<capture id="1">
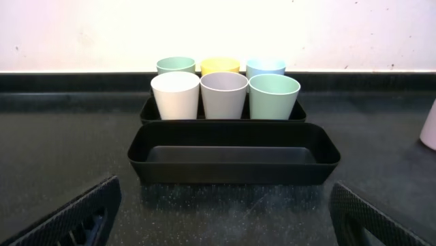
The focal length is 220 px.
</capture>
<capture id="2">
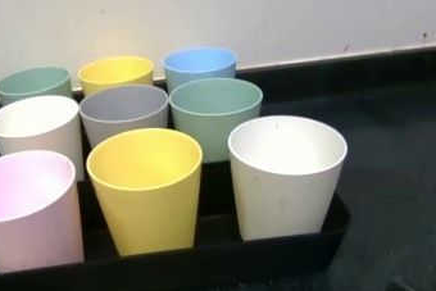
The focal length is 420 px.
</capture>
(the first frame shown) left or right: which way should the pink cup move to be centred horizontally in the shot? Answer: left
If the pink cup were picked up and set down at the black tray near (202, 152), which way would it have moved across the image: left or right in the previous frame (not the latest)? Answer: left
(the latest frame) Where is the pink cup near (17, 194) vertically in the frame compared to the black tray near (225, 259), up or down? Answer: up
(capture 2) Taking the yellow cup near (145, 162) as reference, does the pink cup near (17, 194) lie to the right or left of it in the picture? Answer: left
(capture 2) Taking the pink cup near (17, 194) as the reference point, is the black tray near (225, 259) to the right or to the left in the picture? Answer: right
